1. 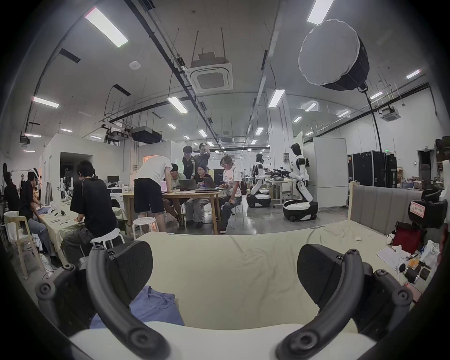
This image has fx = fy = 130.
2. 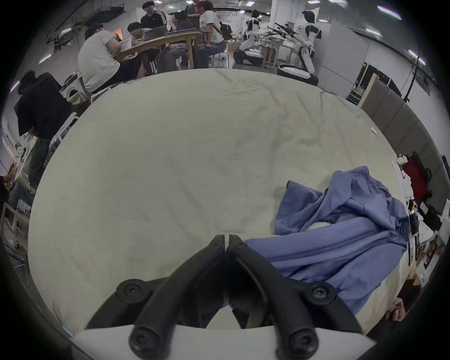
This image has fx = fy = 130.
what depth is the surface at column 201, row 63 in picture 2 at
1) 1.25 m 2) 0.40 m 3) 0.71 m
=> 1) 1.25 m
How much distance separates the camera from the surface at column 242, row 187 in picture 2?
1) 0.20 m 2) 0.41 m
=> 1) 0.20 m
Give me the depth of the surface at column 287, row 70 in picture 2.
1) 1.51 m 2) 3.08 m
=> 1) 1.51 m
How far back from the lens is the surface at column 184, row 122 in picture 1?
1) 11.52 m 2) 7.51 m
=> 2) 7.51 m
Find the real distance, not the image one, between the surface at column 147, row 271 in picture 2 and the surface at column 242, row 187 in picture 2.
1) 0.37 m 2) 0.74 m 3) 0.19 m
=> 3) 0.19 m
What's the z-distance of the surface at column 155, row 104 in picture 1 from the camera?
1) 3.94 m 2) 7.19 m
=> 1) 3.94 m
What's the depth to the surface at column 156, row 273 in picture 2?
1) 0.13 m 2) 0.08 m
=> 1) 0.13 m
